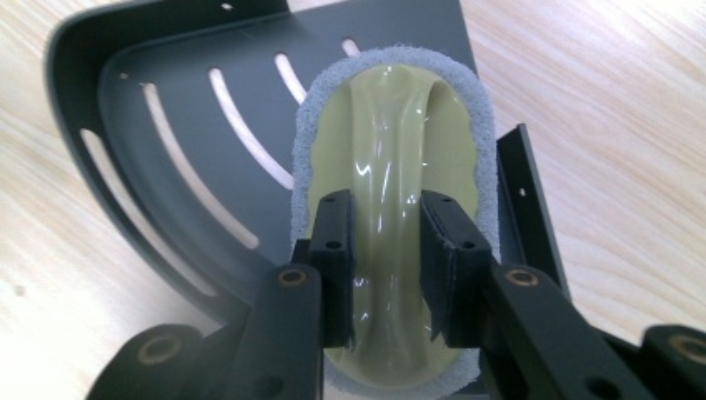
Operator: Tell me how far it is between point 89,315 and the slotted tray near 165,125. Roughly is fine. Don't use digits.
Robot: One hundred twenty millimetres.
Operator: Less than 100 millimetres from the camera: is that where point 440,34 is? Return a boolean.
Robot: False
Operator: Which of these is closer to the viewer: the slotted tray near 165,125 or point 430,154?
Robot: Point 430,154.
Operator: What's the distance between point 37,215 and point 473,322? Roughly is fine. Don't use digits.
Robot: Two hundred fifty-three millimetres.
